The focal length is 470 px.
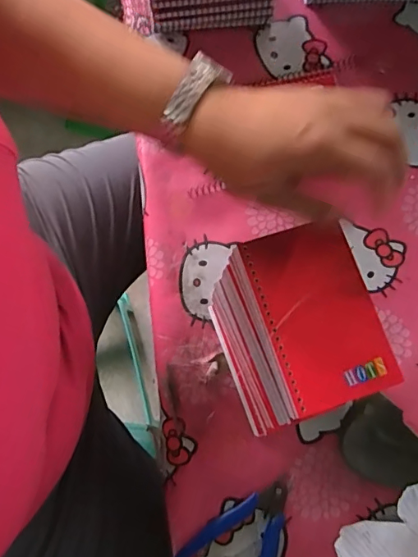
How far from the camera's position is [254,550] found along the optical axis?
1.355ft

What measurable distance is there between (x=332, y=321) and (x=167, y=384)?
0.588 feet

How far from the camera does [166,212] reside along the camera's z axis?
1.606 feet

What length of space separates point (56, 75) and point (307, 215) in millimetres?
184

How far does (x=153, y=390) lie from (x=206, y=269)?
709 millimetres

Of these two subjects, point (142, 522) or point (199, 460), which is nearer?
point (199, 460)

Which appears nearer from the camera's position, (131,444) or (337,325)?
(337,325)

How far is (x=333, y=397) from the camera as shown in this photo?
330 millimetres

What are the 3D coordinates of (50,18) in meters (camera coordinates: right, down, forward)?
(-0.100, -0.163, 0.306)

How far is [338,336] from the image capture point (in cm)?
33.9

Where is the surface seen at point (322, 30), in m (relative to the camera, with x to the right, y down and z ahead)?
(0.124, -0.272, 0.543)

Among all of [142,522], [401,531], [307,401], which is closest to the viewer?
[307,401]

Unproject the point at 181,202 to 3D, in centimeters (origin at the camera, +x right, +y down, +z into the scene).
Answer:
(-2.9, -7.8, 49.1)

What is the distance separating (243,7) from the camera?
20.17 inches

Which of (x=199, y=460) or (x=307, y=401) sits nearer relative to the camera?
(x=307, y=401)

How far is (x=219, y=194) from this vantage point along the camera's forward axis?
488 mm

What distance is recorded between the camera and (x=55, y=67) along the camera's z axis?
1.007 ft

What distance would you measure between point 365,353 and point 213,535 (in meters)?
0.220

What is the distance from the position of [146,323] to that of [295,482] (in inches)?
30.59

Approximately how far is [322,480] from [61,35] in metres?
0.411

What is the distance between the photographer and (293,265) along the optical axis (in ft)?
1.143

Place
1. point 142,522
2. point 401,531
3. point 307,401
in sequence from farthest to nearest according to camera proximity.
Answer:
point 142,522
point 401,531
point 307,401

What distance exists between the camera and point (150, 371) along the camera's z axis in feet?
3.686
